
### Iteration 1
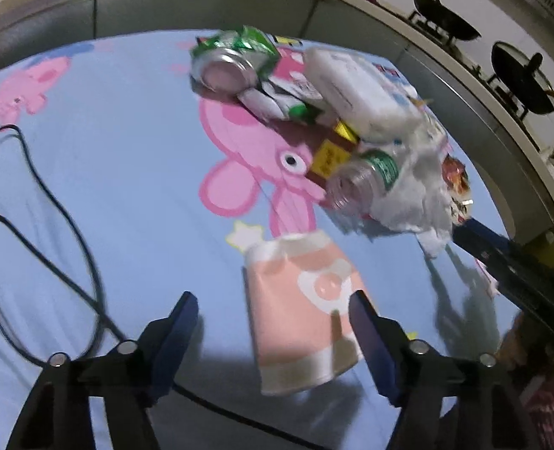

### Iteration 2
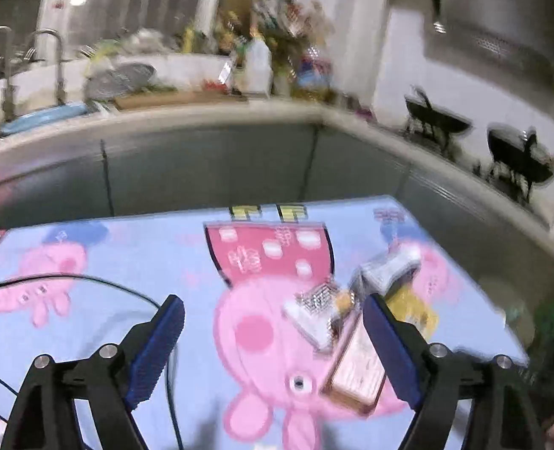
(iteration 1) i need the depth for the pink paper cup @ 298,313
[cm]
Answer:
13.2 cm.
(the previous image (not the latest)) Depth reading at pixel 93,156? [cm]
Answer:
16.7 cm.
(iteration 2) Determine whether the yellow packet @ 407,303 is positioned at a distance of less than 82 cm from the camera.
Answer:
Yes.
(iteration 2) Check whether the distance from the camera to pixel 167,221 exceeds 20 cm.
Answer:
Yes.
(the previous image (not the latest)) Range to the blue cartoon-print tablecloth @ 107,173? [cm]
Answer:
16.6 cm.
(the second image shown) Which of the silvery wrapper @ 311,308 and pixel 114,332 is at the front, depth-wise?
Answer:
Pixel 114,332.
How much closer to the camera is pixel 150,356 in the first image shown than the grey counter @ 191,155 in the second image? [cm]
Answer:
58.2 cm.
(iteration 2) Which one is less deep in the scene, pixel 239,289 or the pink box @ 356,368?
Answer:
The pink box @ 356,368.
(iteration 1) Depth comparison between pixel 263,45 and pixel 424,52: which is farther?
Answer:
Pixel 424,52.
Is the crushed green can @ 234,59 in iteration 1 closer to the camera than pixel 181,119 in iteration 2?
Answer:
Yes.
